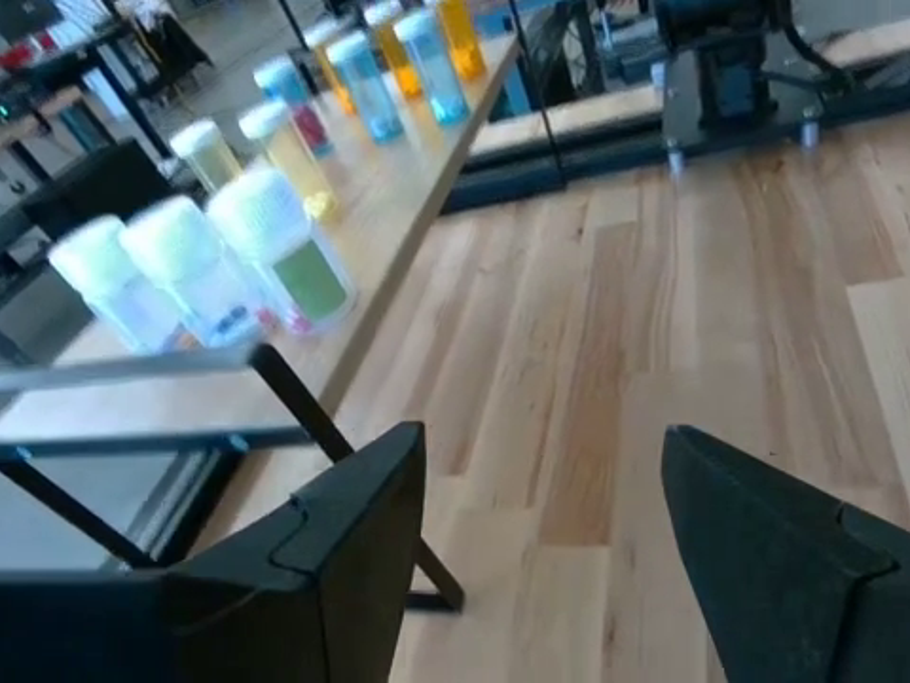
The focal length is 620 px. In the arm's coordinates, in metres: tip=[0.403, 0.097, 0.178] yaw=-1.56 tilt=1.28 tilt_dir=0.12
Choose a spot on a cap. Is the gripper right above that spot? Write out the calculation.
Cap: pixel (169, 238)
Where the gripper would land: below the image
Offset right in the image ~ -0.139 m
Offset up in the image ~ 0.138 m
Image right, in the arm's axes = (cos(yaw), sin(yaw)) = (cos(-1.56), sin(-1.56)) = (0.011, -1.000)
Image up, in the arm's axes = (-sin(yaw), cos(yaw)) = (1.000, 0.011)
Move = offset right * image right + offset up * image up = -0.139 * (0.011, -1.000) + 0.138 * (1.000, 0.011) = (0.136, 0.141) m
New position = tip + move = (0.403, 0.097) + (0.136, 0.141) = (0.539, 0.238) m
Length of the move = sqrt(0.136**2 + 0.141**2) = 0.196 m
Lined up (within 0.02 m)? 0.196 >= 0.02, so no
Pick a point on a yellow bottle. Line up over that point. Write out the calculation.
Yellow bottle: pixel (465, 46)
Where the gripper would land: below the image
Offset right in the image ~ -0.037 m
Offset up in the image ~ 0.398 m
Image right, in the arm's axes = (cos(yaw), sin(yaw)) = (cos(-1.56), sin(-1.56)) = (0.011, -1.000)
Image up, in the arm's axes = (-sin(yaw), cos(yaw)) = (1.000, 0.011)
Move = offset right * image right + offset up * image up = -0.037 * (0.011, -1.000) + 0.398 * (1.000, 0.011) = (0.398, 0.041) m
New position = tip + move = (0.403, 0.097) + (0.398, 0.041) = (0.801, 0.138) m
Length of the move = sqrt(0.398**2 + 0.041**2) = 0.400 m
Lined up to begin with (within 0.02 m)? 0.400 >= 0.02, so no
